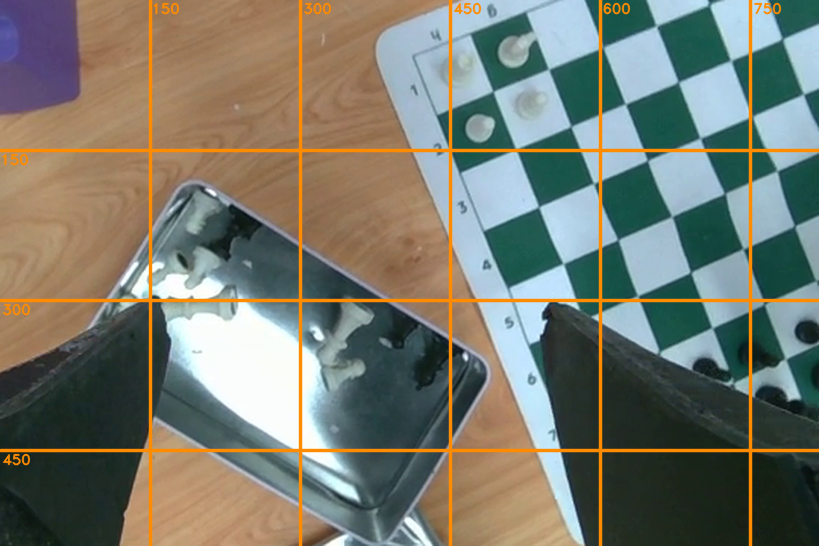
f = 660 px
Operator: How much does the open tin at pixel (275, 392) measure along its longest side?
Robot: 204 millimeters
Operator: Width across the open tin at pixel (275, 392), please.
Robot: 121 millimeters
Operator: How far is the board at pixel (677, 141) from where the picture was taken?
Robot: 400 millimeters
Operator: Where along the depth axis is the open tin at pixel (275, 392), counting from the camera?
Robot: 381 millimeters
